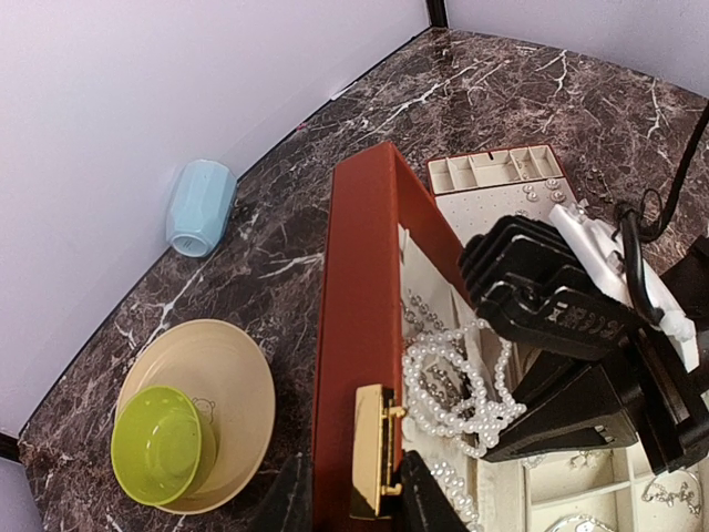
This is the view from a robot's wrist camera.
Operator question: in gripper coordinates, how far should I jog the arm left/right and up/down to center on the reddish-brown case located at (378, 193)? right: 9mm, up: 57mm
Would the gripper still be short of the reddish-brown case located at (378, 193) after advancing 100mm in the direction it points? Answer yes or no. no
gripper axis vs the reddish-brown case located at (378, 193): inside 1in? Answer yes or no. no
